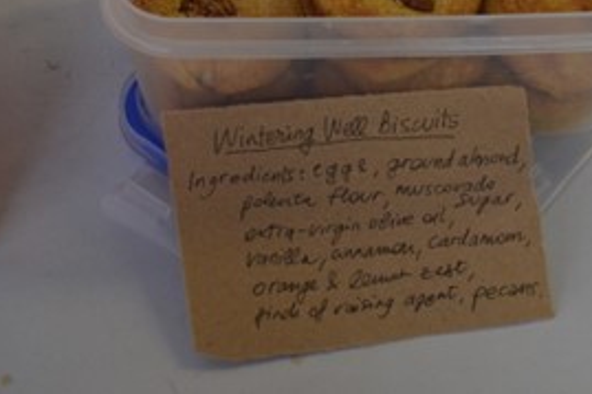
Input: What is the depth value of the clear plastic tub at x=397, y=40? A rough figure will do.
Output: 519 mm.
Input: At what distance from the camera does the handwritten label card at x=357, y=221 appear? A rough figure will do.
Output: Estimated at 534 mm.
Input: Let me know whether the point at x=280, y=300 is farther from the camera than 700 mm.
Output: No
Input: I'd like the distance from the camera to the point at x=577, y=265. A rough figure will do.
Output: Maybe 558 mm.
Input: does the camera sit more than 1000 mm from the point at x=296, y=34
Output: No
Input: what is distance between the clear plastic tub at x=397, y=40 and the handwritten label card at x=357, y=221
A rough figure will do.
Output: It comes to 61 mm.
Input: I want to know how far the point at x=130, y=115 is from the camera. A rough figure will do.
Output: Roughly 576 mm from the viewpoint.
